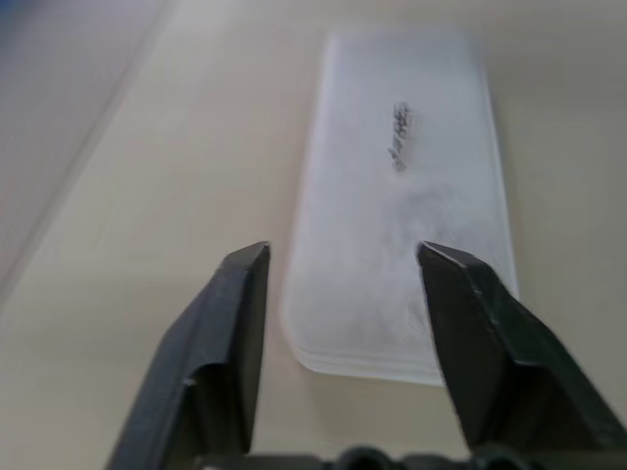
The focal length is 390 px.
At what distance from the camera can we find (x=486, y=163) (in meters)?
0.182

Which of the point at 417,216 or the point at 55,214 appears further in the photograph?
the point at 55,214

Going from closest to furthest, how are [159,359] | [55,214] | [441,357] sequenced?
[159,359] → [441,357] → [55,214]

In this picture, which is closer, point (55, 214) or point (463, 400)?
point (463, 400)

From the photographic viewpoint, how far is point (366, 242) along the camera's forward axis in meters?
0.160

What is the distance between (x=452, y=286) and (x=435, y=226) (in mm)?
85

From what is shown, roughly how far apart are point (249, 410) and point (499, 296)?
0.164ft

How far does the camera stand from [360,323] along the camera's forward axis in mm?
143

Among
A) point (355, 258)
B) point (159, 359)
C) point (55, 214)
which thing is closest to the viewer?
point (159, 359)

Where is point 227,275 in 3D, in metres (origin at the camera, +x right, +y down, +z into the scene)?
(-0.016, 0.008, 0.075)

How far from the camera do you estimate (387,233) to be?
0.528 ft

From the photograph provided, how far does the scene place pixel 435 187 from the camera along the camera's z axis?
17.2cm

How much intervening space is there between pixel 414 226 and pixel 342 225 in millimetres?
30

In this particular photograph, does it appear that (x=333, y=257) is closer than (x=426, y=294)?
No

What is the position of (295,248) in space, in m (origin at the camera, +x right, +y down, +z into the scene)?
(-0.008, 0.005, 0.166)

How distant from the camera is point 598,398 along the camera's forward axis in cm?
6.1

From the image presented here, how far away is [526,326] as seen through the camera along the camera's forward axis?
66 mm

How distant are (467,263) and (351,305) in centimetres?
7.4

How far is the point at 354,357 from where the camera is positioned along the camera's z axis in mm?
136

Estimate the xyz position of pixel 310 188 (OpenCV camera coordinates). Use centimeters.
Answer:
(-0.1, -2.2, 17.9)

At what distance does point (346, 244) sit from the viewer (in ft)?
0.530

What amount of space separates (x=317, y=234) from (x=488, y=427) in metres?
0.108

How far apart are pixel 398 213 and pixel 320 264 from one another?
1.57 inches
